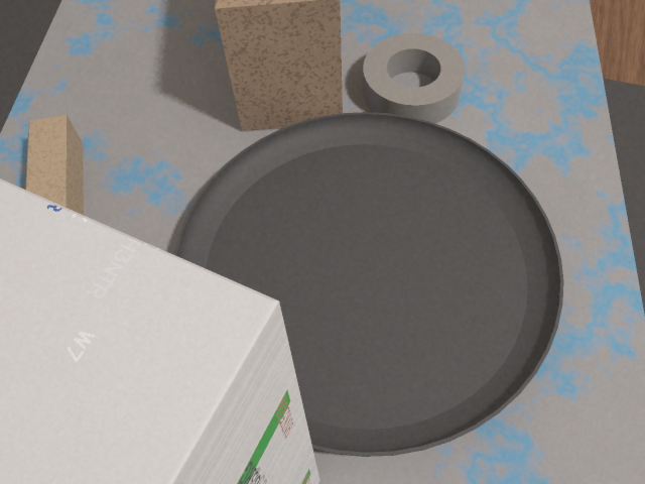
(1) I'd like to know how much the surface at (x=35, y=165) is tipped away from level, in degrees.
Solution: 0°
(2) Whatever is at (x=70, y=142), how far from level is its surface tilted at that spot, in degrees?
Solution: 88°
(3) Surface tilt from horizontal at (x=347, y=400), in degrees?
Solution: 0°
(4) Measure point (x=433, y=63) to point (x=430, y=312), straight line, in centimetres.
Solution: 16 cm
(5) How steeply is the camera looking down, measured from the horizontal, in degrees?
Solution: 59°
